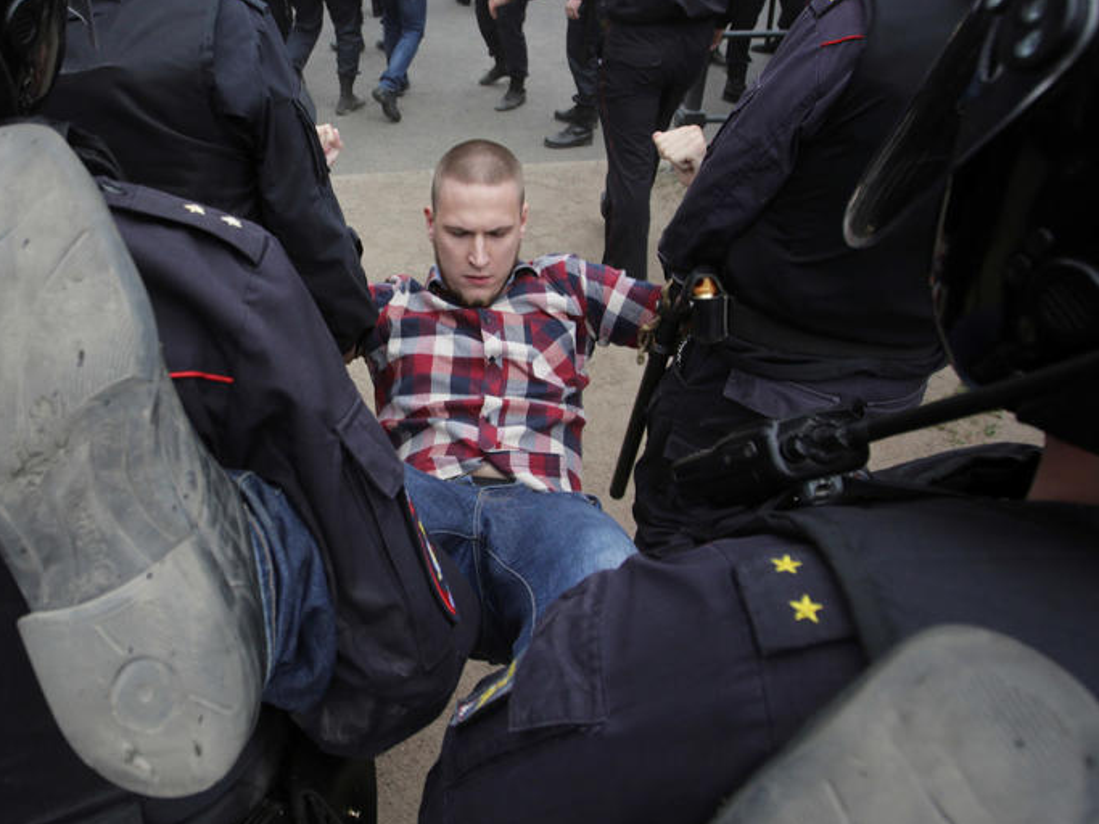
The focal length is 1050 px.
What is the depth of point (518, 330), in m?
1.57
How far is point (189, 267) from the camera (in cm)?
87.2
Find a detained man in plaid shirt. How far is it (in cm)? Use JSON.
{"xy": [502, 391], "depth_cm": 153.0}
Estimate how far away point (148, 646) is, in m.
0.69
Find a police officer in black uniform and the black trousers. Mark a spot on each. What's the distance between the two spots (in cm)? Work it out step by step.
Police officer in black uniform: pixel (201, 82), depth ≈ 146.9 cm
Black trousers: pixel (636, 119), depth ≈ 275.6 cm
Difference across the image ≈ 81.7 cm
Depth difference = 275.6 - 146.9 = 128.7 cm
Straight-line distance = sqrt(difference across the image^2 + depth difference^2) = sqrt(81.7^2 + 128.7^2) = 152.4 cm
